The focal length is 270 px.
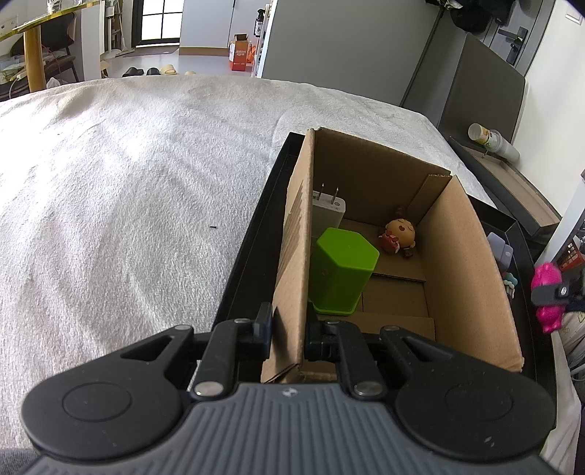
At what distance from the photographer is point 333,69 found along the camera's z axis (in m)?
1.32

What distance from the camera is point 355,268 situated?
0.18 metres

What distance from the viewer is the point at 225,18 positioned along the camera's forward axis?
182.5 centimetres

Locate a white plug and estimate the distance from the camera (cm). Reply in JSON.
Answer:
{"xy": [327, 216], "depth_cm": 22.6}

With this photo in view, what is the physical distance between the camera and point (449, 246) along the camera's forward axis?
0.22 metres

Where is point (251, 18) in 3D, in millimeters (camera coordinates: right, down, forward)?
(-353, -2047, 1845)

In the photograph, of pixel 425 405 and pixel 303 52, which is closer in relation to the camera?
pixel 425 405

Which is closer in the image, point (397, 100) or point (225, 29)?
point (397, 100)

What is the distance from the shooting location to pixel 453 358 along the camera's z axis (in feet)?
0.21

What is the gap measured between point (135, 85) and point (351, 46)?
4.104 feet

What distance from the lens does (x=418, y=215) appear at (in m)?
0.27

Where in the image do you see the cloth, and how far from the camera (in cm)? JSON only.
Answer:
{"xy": [128, 190], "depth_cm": 26.2}

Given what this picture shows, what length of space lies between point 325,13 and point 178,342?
1.59 m

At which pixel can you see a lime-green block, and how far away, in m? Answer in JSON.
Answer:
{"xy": [342, 270], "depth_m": 0.183}

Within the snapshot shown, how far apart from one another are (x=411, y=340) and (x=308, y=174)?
0.12 meters

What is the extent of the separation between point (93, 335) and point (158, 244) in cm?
10.3

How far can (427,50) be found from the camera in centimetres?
116.1

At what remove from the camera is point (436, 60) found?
1110mm

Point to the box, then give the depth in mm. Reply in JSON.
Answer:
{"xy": [472, 263], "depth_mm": 179}

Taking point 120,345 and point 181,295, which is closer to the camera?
point 120,345

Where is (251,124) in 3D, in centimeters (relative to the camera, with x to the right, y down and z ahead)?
(-6.3, -19.7, 42.3)
